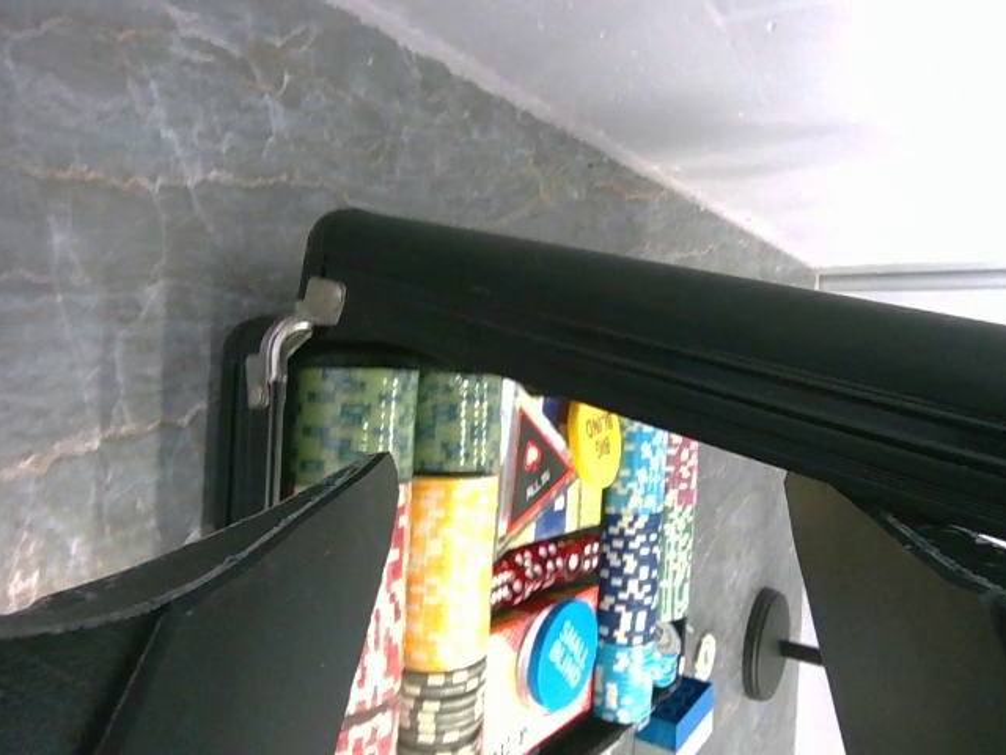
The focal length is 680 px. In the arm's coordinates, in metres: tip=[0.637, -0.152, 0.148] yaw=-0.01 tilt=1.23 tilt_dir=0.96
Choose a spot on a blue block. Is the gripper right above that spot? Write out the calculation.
Blue block: at (682, 711)
Going straight down, the gripper lands at: (589, 464)
Gap right in the picture ≈ 0.299 m
Gap up in the picture ≈ -0.203 m
Picture right, in the arm's axes = (cos(yaw), sin(yaw)) = (cos(-0.01), sin(-0.01)) = (1.000, -0.010)
Picture up, in the arm's axes = (-sin(yaw), cos(yaw)) = (0.010, 1.000)
Move = gap right × picture right + gap up × picture up = 0.299 × (1.000, -0.010) + (-0.203) × (0.010, 1.000) = (0.297, -0.206) m
Target = tip + move = (0.637, -0.152) + (0.297, -0.206) = (0.934, -0.358) m
Distance to move = √(0.297² + (-0.206)²) = 0.361 m
Lined up (within 0.02 m)? 0.361 ≥ 0.02, so no
